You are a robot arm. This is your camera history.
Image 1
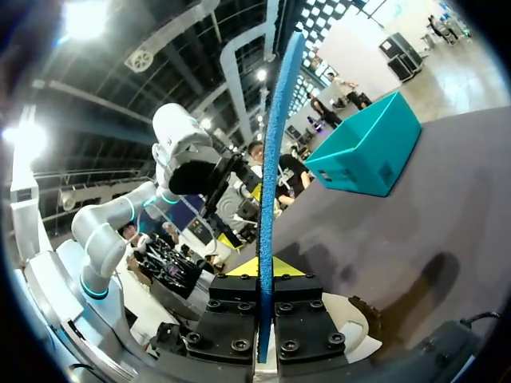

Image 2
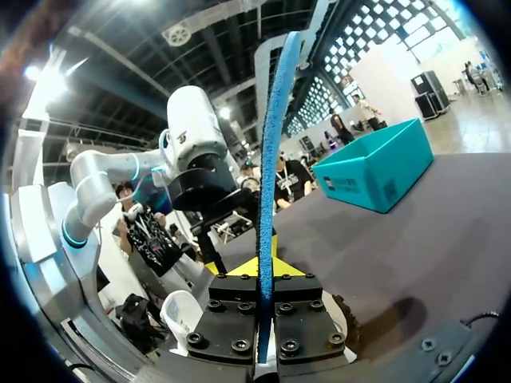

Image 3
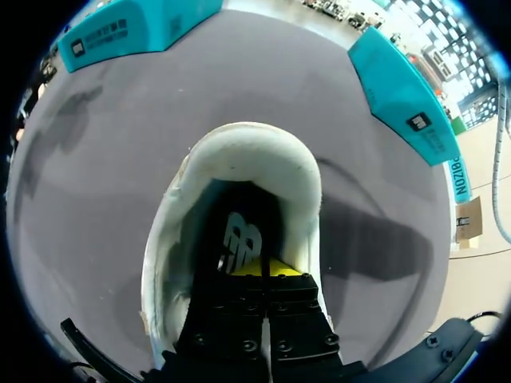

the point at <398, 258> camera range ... 0.21 metres
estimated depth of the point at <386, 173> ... 0.24 metres
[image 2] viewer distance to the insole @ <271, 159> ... 0.07 metres
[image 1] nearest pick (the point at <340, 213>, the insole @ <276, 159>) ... The insole @ <276, 159>
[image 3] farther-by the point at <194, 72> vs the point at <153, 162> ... 0.03 metres
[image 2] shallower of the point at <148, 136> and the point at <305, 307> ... The point at <305, 307>
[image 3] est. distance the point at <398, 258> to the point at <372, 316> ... 0.11 metres
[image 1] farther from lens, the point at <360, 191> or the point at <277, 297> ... The point at <360, 191>
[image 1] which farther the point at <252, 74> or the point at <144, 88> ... The point at <252, 74>
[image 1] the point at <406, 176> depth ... 0.29 metres
